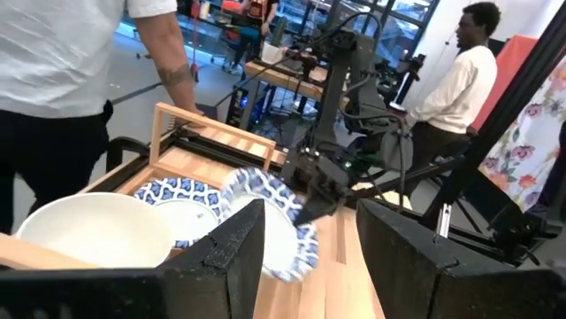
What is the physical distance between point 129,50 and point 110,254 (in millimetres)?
4709

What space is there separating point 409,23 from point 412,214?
4.842 metres

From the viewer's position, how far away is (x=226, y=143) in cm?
85.0

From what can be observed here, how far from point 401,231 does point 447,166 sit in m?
0.723

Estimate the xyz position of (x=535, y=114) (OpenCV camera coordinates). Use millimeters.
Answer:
(2428, -460, 2751)

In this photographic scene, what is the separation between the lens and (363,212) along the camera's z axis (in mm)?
99

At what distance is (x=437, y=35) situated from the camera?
4.585 meters

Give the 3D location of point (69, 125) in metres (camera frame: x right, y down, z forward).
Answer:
(-0.459, -0.078, 0.601)

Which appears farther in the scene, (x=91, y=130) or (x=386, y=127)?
(x=91, y=130)

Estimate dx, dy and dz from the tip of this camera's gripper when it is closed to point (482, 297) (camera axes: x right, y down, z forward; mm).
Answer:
(23, 4, -62)

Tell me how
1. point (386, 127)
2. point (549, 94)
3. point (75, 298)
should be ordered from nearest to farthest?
1. point (75, 298)
2. point (386, 127)
3. point (549, 94)

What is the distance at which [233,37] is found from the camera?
440.7 centimetres

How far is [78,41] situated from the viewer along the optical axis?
527 mm

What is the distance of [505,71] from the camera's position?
3.189m

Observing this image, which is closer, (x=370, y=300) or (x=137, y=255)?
(x=137, y=255)

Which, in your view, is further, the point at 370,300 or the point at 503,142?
the point at 503,142

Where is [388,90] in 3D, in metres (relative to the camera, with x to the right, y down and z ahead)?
(0.732, -0.507, 2.032)

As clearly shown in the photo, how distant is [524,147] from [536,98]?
0.503 m

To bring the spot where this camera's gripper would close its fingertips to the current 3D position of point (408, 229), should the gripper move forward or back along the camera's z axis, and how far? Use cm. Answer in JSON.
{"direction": "back", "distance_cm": 3.2}

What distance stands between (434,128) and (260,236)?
2129 mm

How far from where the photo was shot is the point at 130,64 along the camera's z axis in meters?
3.716

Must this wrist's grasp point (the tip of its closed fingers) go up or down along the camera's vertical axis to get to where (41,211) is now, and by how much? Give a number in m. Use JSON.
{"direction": "down", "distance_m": 0.035}

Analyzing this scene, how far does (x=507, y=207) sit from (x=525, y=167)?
0.426m

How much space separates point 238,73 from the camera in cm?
462.1

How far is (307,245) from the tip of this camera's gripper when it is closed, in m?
0.389

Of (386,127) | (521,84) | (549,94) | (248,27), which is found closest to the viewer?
(386,127)

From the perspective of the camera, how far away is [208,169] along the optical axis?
0.721 metres
